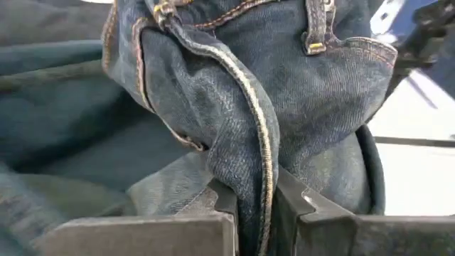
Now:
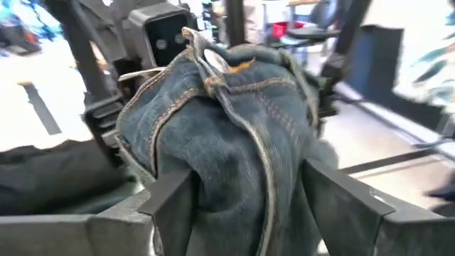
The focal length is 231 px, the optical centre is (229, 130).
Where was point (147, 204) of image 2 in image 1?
on the gripper
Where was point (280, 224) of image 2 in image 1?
moved
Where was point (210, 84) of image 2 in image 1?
moved
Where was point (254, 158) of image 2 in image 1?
moved
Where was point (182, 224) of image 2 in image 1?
on the gripper
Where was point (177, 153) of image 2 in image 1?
moved
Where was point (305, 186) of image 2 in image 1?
on the gripper
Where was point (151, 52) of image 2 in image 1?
out of view
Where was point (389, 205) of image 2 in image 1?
on the gripper
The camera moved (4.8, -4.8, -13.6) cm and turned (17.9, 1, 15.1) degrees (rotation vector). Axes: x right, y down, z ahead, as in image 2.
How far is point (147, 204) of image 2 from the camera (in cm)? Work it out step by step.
Match in image 1: it moves with the camera, so can't triangulate
Depth by eye ~ 6.3 cm
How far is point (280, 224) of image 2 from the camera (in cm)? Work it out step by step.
Match in image 1: it moved, so can't triangulate
Depth by eye ~ 9.2 cm
